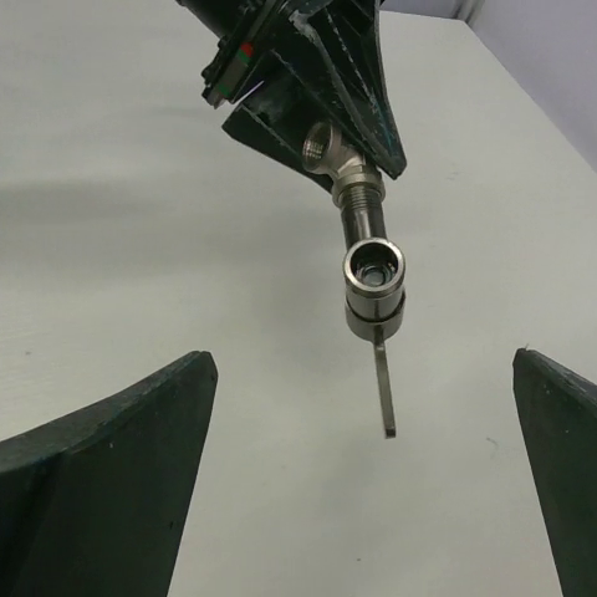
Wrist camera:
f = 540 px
How far is the larger fitting at (376, 295) displaced sideways from the gripper fingers, in centimetres?
0.5 centimeters right.

What's the camera depth reading for the larger fitting at (376, 295), in centimetres?
Around 23.1 centimeters.

